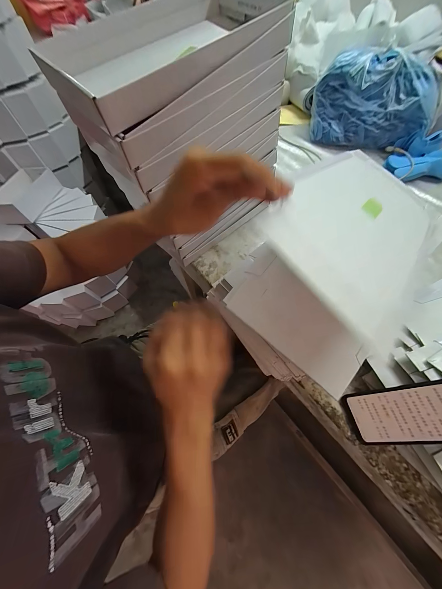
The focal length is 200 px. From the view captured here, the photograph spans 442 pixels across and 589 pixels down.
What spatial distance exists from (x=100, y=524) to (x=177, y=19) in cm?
64.4

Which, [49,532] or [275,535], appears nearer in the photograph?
[49,532]

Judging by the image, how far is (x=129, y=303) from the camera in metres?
1.209

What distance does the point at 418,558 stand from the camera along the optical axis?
767 mm

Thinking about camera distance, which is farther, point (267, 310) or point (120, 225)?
point (267, 310)

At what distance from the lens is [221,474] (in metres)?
0.871

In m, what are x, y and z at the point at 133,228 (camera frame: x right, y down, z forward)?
(-0.106, -0.081, 0.255)

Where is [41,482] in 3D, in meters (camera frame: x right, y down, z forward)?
(-0.142, 0.151, 0.168)

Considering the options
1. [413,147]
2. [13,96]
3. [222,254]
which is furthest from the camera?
[13,96]

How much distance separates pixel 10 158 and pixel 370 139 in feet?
4.946

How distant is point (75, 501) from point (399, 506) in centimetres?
49.1

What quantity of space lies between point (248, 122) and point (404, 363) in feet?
1.554

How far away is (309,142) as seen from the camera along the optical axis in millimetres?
671

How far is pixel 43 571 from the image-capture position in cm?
14.8

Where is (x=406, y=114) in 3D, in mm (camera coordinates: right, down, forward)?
(517, -497, 552)

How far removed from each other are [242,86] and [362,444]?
57.7 cm

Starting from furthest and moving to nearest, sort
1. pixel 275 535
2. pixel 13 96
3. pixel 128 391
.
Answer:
pixel 13 96, pixel 275 535, pixel 128 391

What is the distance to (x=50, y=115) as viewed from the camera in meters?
1.029

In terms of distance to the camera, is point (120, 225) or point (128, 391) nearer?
point (120, 225)

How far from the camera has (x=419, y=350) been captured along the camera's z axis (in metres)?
0.328

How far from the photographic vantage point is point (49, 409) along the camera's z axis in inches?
8.41

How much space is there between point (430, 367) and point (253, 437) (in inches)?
34.22

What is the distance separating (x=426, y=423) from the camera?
0.914 feet
